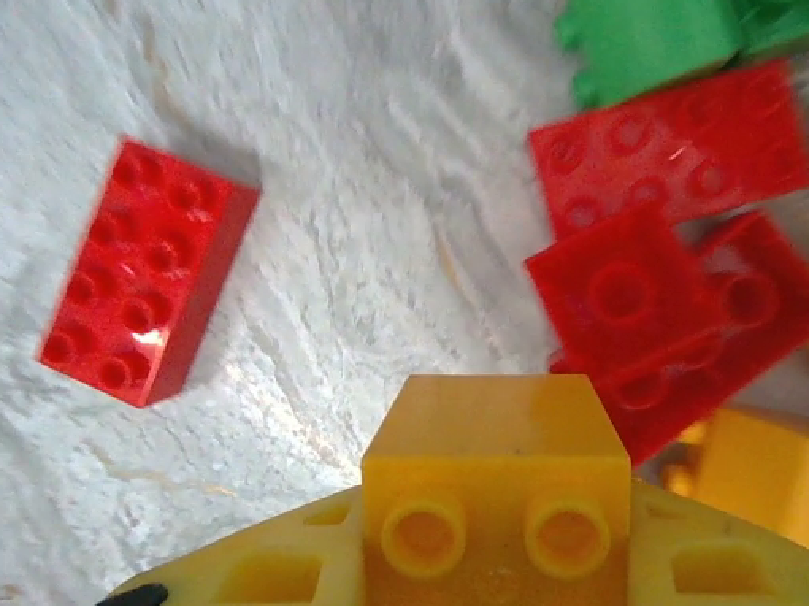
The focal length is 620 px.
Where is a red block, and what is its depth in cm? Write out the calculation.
Location: (170, 219)
Opposite edges: (101, 390), (191, 165)
Apparent size = √((191 − 101)² + (390 − 165)²) = 242 px
Actual size ≈ 6.1 cm
Depth = focal length × actual size / apparent size = 620 × 6.1 / 242 = 15.6 cm
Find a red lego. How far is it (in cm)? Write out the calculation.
Location: (624, 291)
Opposite edges: (557, 330), (693, 258)
Apparent size = √((693 − 557)² + (330 − 258)²) = 154 px
Actual size ≈ 3.2 cm
Depth = focal length × actual size / apparent size = 620 × 3.2 / 154 = 12.9 cm
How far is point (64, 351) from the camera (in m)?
0.16
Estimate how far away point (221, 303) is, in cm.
17.6
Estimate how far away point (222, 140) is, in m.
0.17
